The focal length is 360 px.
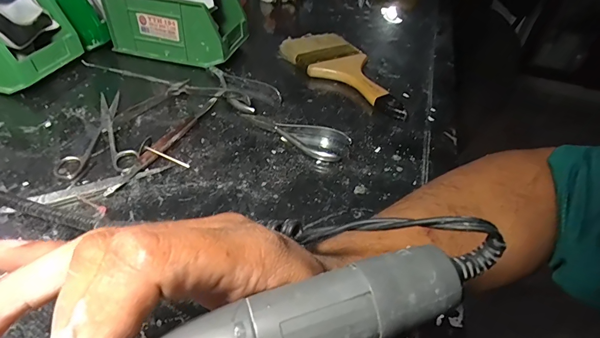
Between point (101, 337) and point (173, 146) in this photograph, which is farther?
point (173, 146)

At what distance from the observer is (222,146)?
377 mm

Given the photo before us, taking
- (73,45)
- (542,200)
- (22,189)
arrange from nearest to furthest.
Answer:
(542,200) → (22,189) → (73,45)

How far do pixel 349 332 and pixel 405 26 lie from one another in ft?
2.270

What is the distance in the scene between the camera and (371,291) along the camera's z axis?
0.394ft

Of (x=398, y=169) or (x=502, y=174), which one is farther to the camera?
(x=398, y=169)

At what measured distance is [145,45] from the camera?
504mm

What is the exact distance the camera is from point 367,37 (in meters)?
0.635

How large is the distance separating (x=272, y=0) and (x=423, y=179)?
531 mm

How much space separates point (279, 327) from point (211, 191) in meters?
0.230

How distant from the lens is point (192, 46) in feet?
1.598

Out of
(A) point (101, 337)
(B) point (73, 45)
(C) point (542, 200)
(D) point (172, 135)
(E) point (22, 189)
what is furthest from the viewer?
(B) point (73, 45)

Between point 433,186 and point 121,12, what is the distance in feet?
1.477

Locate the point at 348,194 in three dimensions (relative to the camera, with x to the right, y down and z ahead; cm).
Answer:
(4.4, 2.4, 33.4)

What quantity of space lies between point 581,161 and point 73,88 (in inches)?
20.45

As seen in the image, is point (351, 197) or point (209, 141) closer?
point (351, 197)

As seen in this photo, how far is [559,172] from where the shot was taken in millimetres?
264

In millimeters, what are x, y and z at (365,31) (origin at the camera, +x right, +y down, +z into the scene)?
(117, -247, 655)

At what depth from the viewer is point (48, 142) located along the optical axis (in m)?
0.363

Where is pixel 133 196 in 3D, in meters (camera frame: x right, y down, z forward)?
(-0.145, 0.024, 0.316)

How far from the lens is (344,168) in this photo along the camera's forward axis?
36.1cm

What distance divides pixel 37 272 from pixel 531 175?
0.298 meters

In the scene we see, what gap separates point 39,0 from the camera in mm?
429
